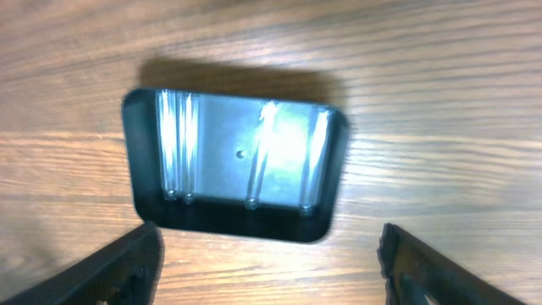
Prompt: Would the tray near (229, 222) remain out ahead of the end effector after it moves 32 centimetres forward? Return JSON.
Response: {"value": false}

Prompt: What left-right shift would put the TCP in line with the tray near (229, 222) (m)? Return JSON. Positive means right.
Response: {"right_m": -0.042}

